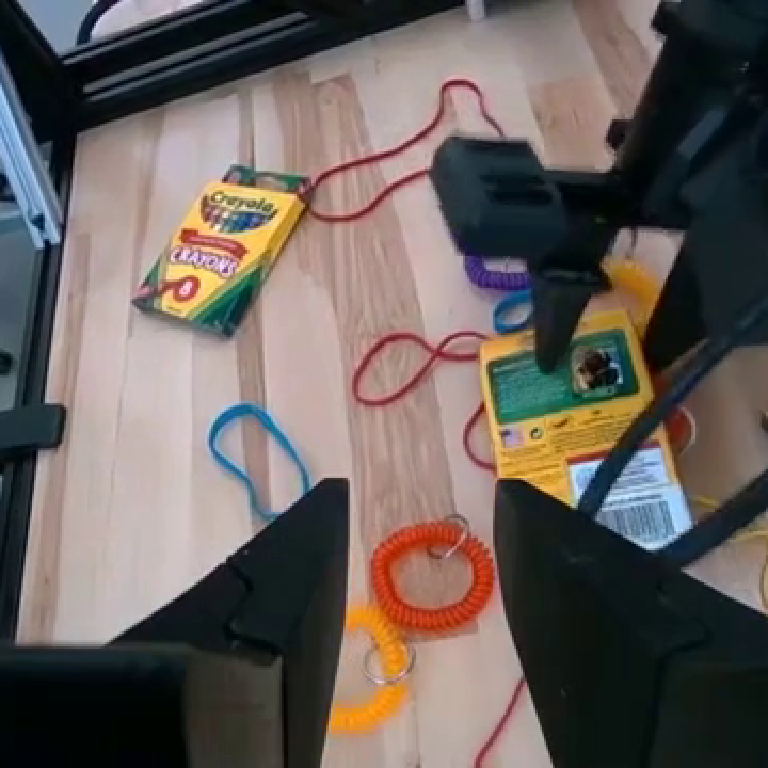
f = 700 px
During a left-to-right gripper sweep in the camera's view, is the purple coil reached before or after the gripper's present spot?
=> After
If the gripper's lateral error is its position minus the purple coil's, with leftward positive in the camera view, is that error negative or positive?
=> Positive
